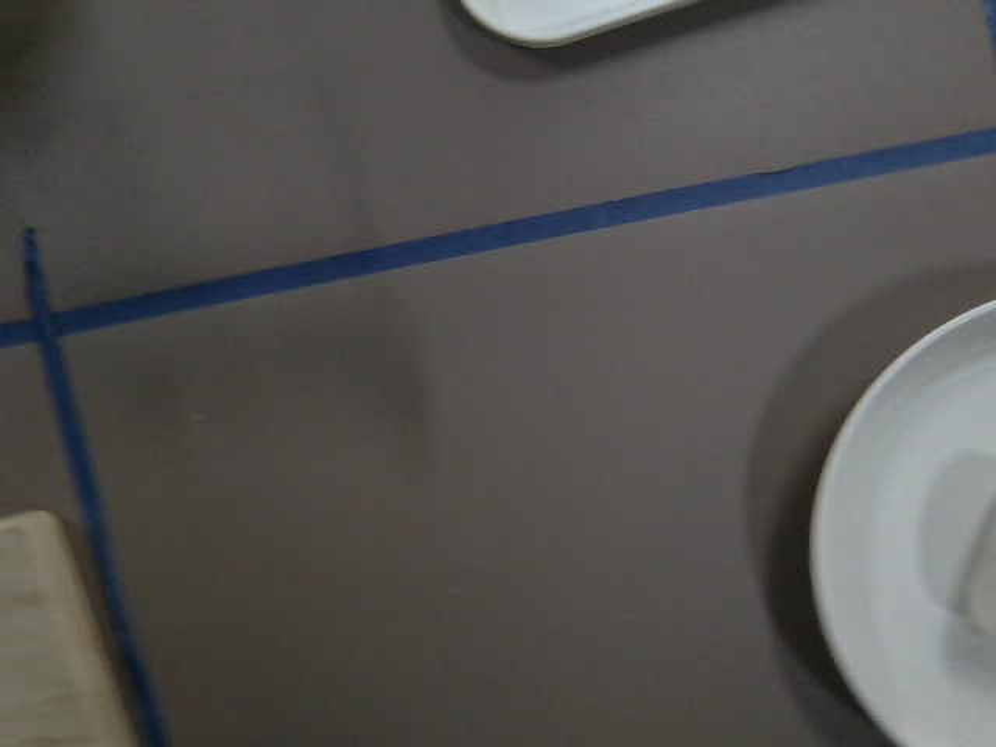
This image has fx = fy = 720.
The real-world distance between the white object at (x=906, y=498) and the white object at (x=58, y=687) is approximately 14 inches.
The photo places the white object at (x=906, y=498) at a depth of 11 inches.
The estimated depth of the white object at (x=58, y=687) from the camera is 12 inches.
